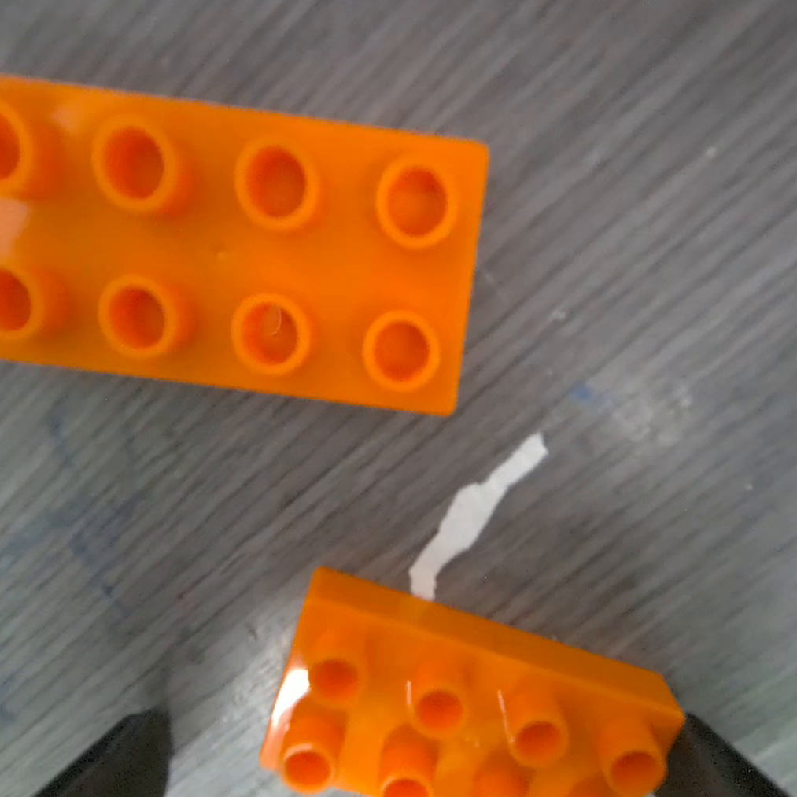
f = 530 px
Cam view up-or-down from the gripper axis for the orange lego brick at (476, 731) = up
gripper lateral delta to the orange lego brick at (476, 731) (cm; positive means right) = 0.7
